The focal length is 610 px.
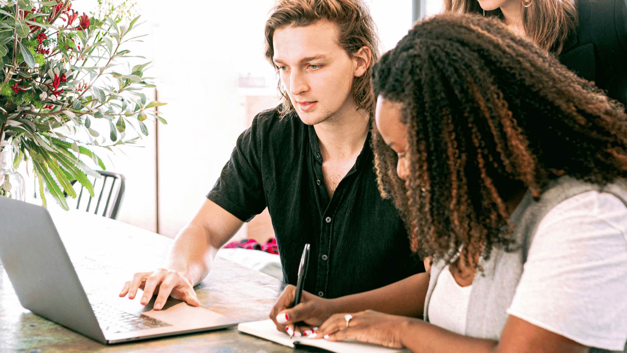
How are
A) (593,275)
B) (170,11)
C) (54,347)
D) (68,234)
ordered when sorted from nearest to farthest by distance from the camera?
(593,275), (54,347), (68,234), (170,11)

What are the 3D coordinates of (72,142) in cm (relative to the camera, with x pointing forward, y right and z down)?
(150, -59, -8)

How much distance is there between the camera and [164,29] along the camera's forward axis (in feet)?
12.2

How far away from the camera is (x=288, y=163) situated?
1.63 meters

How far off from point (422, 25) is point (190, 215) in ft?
10.2

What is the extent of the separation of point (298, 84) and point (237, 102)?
2.41m

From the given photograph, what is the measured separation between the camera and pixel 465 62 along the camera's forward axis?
823mm

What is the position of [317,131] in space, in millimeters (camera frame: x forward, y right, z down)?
(1622, 11, -118)

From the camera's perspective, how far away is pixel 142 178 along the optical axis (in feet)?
13.1

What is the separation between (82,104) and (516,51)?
100cm

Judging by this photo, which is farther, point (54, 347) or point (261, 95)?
point (261, 95)

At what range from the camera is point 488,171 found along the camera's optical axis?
831 mm

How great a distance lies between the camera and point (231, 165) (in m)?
1.74

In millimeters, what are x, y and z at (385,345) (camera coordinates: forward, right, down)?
(944, 110, 260)

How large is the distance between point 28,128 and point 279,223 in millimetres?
642

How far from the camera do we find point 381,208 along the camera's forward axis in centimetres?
149

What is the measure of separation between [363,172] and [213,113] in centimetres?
242

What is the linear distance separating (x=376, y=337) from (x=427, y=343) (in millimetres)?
89

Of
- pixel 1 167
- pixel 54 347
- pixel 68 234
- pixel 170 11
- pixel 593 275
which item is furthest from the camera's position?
pixel 170 11

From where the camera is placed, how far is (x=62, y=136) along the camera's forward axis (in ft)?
4.80

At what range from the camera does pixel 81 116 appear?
1.48 meters

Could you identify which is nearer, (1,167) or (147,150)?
(1,167)
